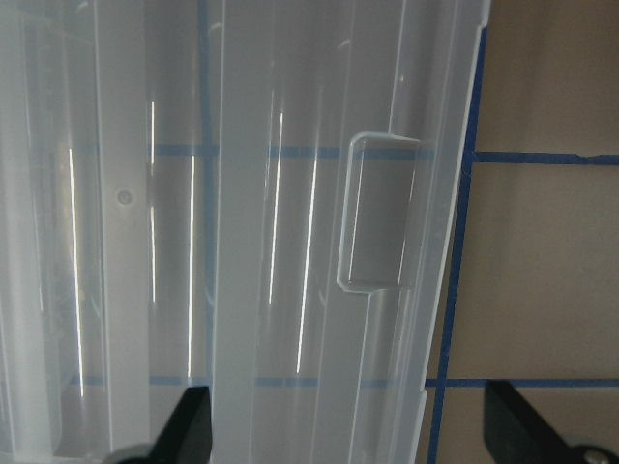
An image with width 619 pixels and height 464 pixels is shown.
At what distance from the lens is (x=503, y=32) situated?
391 millimetres

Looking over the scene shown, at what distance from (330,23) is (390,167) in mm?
135

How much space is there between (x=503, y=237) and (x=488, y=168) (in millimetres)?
70

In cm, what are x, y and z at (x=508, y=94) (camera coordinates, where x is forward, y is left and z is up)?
(40.5, -17.7, 12.4)

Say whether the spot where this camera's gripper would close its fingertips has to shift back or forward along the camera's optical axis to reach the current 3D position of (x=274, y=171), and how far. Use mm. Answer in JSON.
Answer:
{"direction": "forward", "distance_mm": 257}

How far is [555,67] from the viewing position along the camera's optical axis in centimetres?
39.9

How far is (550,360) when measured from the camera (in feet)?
1.56

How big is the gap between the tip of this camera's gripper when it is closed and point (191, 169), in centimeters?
30.4

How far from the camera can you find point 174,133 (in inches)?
15.94

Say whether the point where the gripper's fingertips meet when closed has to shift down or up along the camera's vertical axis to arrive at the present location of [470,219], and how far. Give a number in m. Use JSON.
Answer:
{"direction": "up", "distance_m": 0.069}

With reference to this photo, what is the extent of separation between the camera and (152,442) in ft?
1.56

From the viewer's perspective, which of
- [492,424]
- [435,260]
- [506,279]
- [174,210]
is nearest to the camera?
[492,424]

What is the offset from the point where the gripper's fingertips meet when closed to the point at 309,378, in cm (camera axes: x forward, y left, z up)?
(31.3, 1.3, -9.6)

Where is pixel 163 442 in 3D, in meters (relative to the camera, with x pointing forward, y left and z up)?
(0.113, 0.037, -0.053)

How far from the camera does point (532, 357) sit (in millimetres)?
474

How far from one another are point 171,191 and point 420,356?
26.8 cm

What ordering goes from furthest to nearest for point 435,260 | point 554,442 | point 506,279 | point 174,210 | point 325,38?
1. point 506,279
2. point 174,210
3. point 325,38
4. point 435,260
5. point 554,442

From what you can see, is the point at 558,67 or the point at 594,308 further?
the point at 594,308

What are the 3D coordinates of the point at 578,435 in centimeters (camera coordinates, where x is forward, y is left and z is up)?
(50.1, -30.0, -22.8)

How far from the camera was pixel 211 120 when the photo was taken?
1.322 feet

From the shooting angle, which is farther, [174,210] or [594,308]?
[594,308]

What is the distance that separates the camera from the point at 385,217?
0.43 meters

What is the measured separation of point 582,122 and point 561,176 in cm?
5.2

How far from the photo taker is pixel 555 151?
419 millimetres

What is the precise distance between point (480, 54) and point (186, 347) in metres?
0.40

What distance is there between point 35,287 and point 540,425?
1.422 ft

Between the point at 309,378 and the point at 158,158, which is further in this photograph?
the point at 309,378
